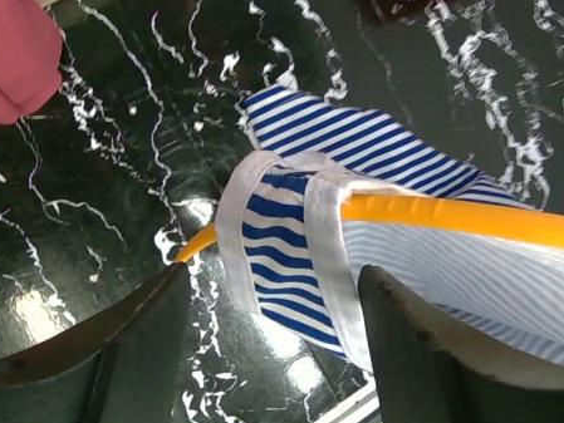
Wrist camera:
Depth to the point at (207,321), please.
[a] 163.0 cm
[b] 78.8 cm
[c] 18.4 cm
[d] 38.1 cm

d

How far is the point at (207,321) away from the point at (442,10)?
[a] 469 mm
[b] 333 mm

b

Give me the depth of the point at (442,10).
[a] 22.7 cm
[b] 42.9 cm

b

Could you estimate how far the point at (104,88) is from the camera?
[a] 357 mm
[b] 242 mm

a

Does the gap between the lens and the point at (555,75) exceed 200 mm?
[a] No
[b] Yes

b

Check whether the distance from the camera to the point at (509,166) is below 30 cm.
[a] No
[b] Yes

a

